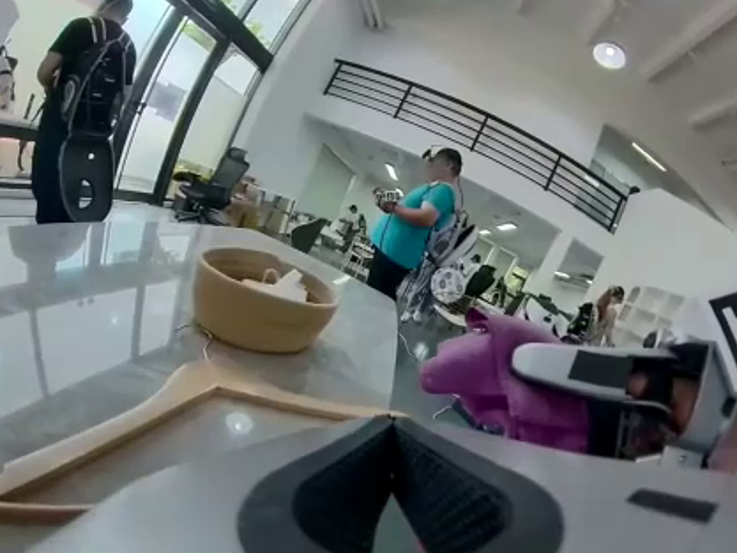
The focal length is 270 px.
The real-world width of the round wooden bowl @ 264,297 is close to 20cm.
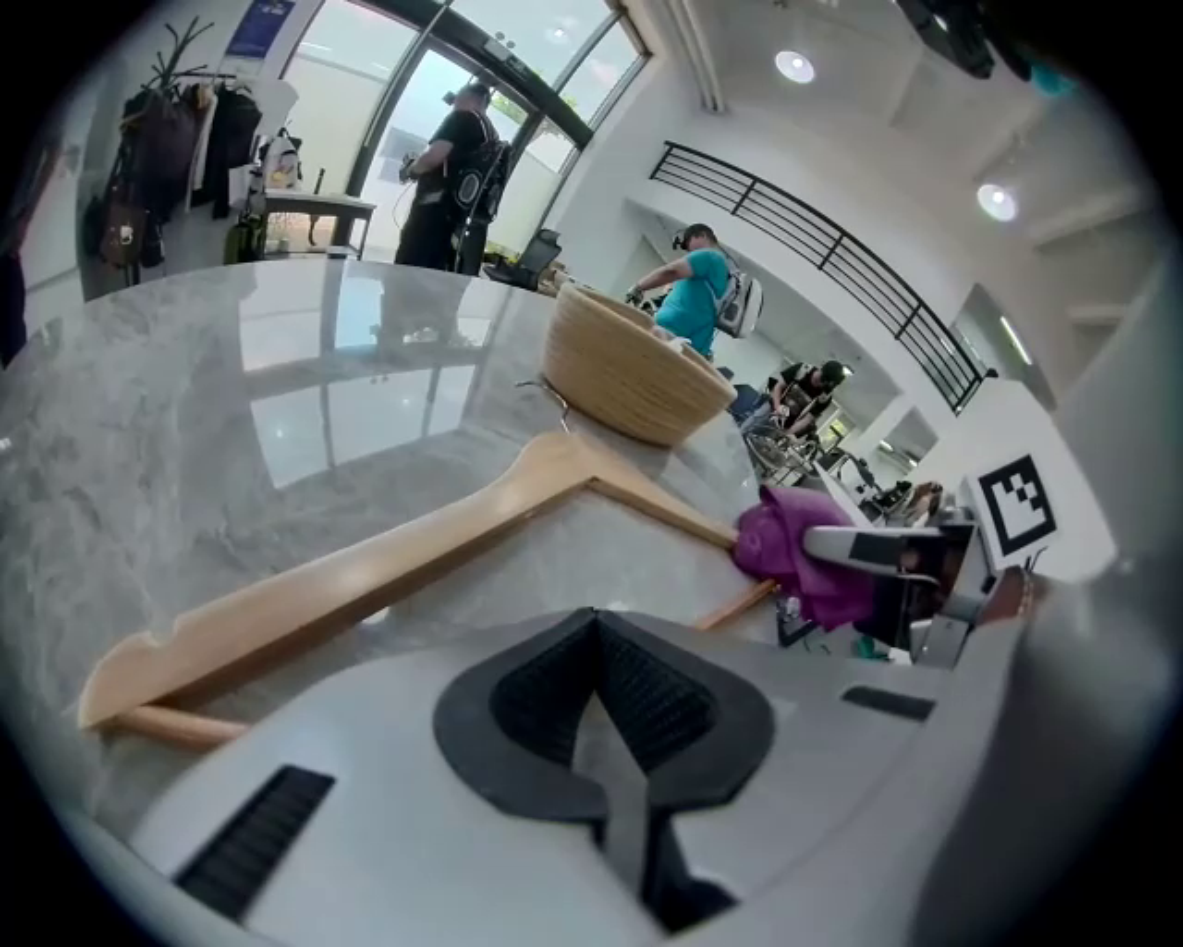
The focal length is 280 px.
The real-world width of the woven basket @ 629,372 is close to 10cm.
